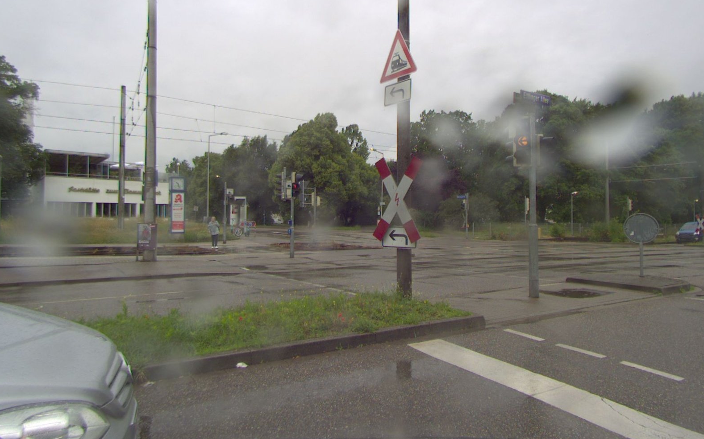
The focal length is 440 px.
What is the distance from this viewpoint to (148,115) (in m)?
14.8

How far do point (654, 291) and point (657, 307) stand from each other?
191cm

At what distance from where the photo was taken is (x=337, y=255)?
6.70m

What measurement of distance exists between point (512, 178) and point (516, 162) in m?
48.8

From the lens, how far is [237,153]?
7747 centimetres

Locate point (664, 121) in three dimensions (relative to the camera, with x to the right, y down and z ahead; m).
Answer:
(50.40, -15.36, 72.67)

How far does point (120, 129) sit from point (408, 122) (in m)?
59.9

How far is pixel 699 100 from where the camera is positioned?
72.5 metres

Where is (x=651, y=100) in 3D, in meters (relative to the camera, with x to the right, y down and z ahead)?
(50.60, -19.36, 76.02)

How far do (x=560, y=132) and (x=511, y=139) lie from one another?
51450 mm

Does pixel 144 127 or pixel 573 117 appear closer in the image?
pixel 144 127

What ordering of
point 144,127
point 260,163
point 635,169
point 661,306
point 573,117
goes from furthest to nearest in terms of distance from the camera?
point 260,163
point 635,169
point 573,117
point 144,127
point 661,306

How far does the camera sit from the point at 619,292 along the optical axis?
8551 mm

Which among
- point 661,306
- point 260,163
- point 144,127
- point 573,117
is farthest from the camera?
point 260,163

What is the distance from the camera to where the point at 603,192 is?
53.0m

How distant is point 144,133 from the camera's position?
14.8 m

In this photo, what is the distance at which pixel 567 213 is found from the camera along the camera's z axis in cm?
5178

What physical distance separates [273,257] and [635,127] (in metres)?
65.5

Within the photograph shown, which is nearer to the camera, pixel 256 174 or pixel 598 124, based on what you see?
pixel 598 124

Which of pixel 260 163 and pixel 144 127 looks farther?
pixel 260 163

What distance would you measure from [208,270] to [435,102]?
907 cm

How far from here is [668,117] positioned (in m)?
72.1

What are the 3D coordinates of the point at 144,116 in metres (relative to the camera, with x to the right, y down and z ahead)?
(-7.21, -3.43, 14.84)
